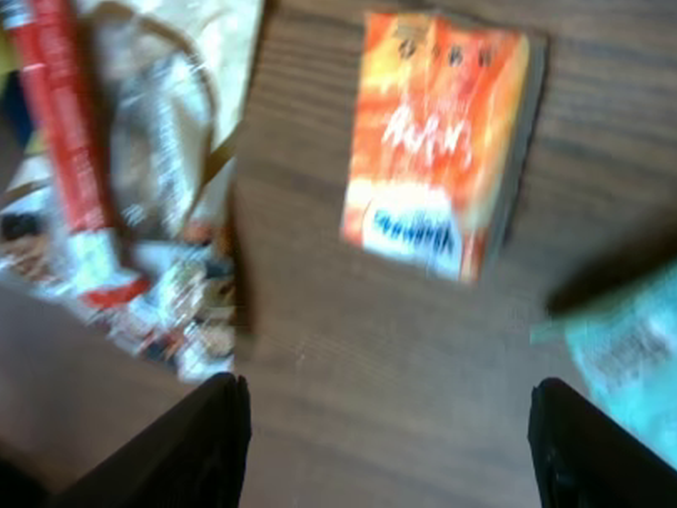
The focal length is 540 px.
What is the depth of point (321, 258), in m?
0.22
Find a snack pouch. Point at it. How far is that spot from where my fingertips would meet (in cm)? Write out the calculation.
Where the fingertips would meet: pixel (392, 404), depth ~ 9.5 cm
Snack pouch: pixel (452, 74), depth ~ 15.2 cm
Ahead = object depth - fingertip depth = 15.2 - 9.5 = 5.7 cm
Right of the fingertips ~ 1.7 cm
Down from the fingertips ~ -7.2 cm
Distance = sqrt(ahead**2 + right**2 + down**2) = sqrt(5.7**2 + 1.7**2 + (-7.2)**2) = 9.3 cm
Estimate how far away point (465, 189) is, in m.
0.16
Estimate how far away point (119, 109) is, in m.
0.21
